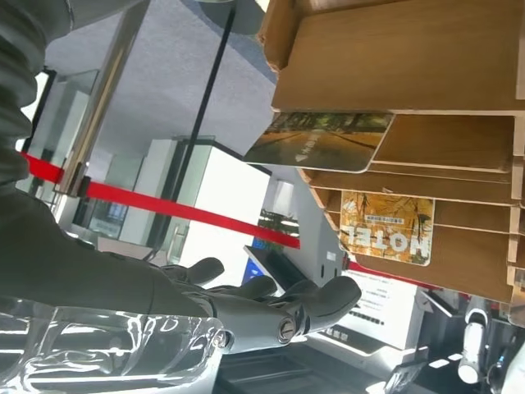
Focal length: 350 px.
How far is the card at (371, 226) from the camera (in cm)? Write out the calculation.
True span ~ 4.9 cm
Opposite edges: (339, 223), (432, 232)
Span in the image = sqrt((432 - 339)**2 + (232 - 223)**2) = 93 px
Depth = focal length * true span / span in the image = 350 * 4.9 / 93 = 18.4 cm
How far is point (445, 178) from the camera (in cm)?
15.3
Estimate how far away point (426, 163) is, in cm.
13.9
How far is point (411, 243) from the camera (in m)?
0.177
